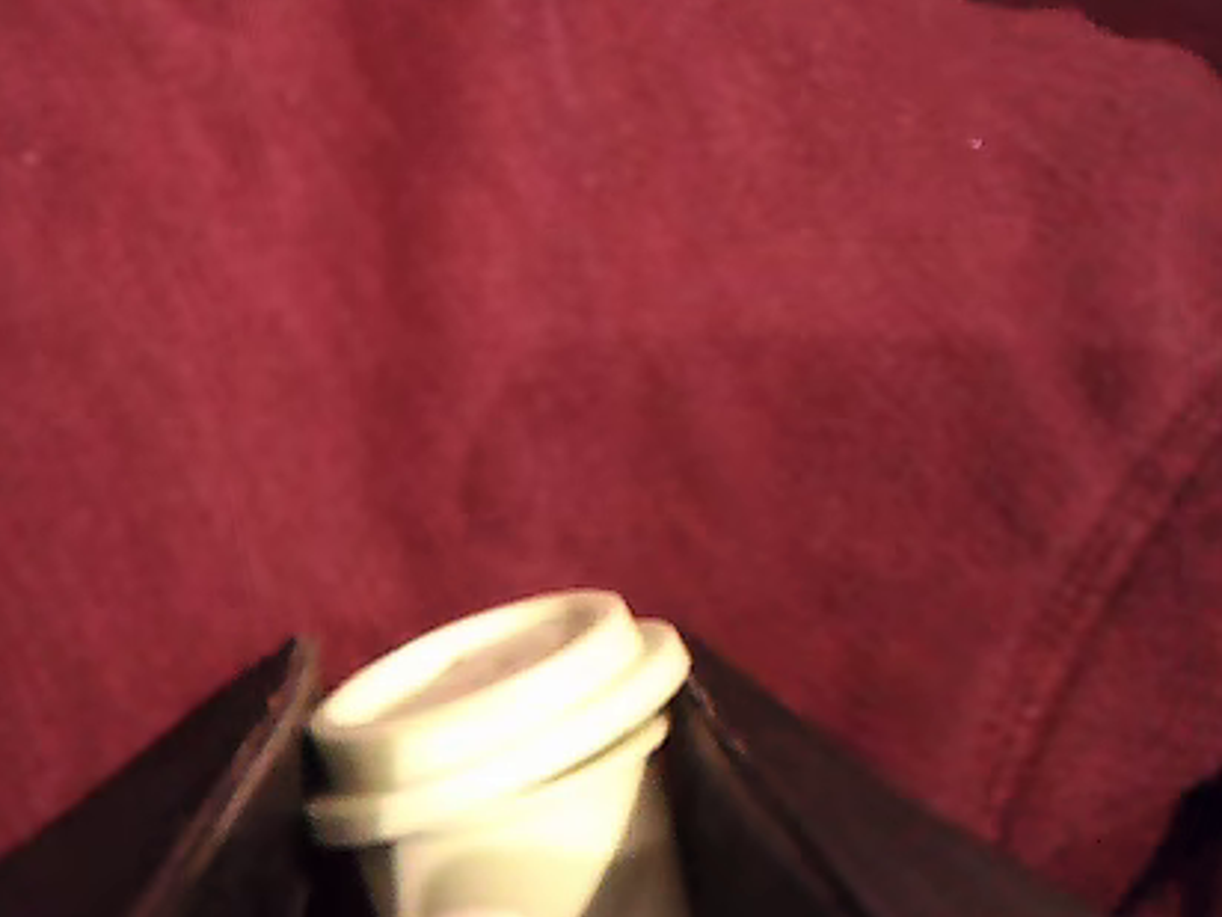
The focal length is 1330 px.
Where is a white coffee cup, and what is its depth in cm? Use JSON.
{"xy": [496, 802], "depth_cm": 10.5}
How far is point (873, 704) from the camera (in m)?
0.15
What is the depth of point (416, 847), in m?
0.11
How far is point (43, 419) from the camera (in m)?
0.14
